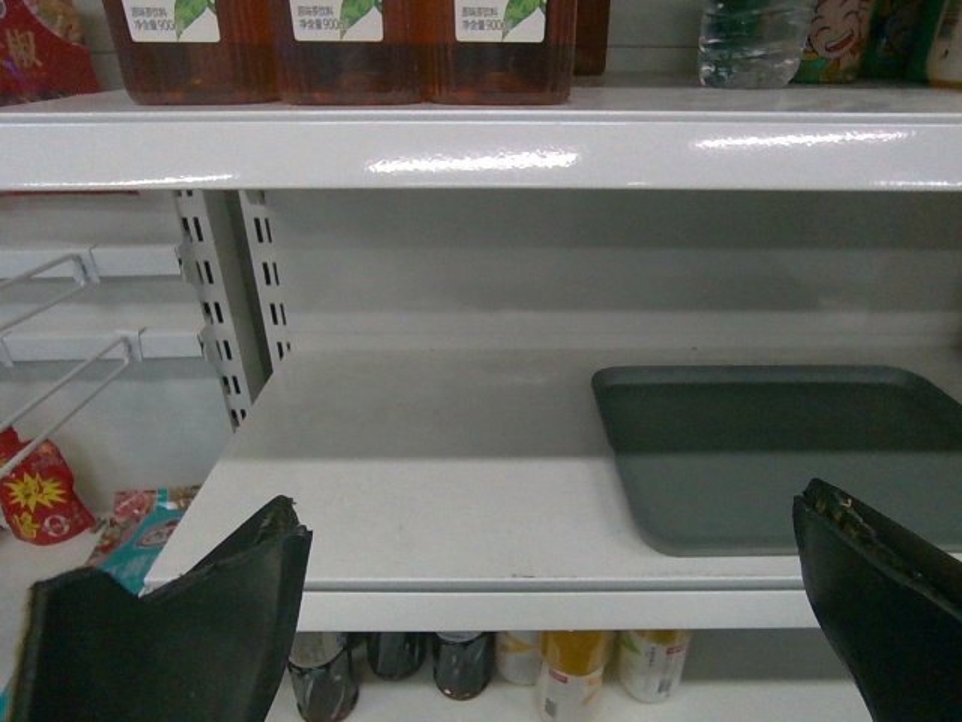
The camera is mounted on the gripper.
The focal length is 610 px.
Estimate the straight-line distance from the gripper tips to the tray at pixel <693, 474>. (in mm) 430
Please report the left/right offset of the shelf board at pixel <629, 131> from the gripper. (in mm) Count right as positive. 46
Question for the scene: gripper goes 400 mm ahead in its facing direction — is the shelf board at pixel <629, 131> still beyond it? no
